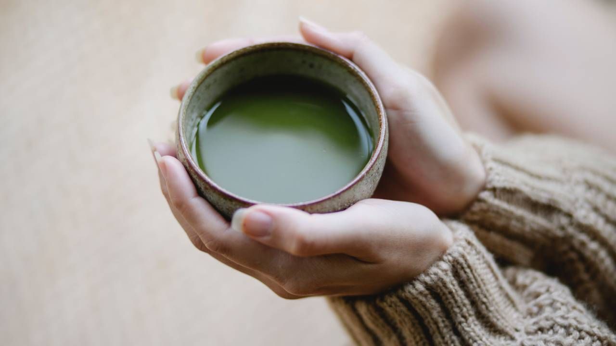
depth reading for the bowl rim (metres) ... 0.381
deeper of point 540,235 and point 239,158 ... point 540,235
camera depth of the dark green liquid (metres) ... 0.382
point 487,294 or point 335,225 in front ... point 335,225
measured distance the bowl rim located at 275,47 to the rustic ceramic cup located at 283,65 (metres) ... 0.014
